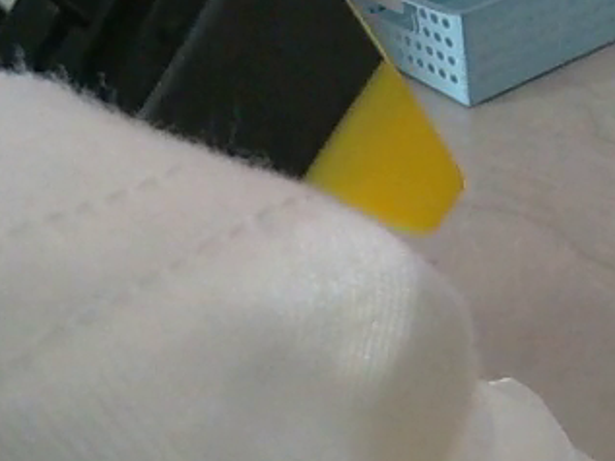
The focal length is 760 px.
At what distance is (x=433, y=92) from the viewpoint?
63.1 cm

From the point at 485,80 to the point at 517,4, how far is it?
0.060 metres

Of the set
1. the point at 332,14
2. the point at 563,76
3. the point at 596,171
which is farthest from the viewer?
the point at 563,76

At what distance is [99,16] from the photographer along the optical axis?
0.490 ft

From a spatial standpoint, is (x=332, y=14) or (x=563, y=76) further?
(x=563, y=76)

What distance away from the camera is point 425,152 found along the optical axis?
147 millimetres

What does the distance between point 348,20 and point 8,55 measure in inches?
2.74

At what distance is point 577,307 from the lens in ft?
1.333

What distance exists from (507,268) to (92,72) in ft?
1.108

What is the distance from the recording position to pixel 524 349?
0.390m

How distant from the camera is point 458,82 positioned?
0.589 meters

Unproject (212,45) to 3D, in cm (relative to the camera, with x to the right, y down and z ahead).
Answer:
(-1.6, -3.2, 13.7)

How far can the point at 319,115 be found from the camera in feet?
0.457

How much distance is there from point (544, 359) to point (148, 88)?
0.298 meters

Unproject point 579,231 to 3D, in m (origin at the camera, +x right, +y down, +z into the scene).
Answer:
(0.167, 0.001, 0.455)

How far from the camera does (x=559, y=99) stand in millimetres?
582

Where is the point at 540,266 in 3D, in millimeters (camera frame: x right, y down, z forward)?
(137, 21, 439)

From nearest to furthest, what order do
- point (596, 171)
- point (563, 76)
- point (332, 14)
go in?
point (332, 14)
point (596, 171)
point (563, 76)

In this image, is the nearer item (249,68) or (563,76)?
(249,68)

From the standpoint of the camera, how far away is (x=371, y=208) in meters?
0.148

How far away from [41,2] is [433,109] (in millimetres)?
481

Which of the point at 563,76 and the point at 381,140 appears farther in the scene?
the point at 563,76

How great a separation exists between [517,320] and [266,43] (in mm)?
308
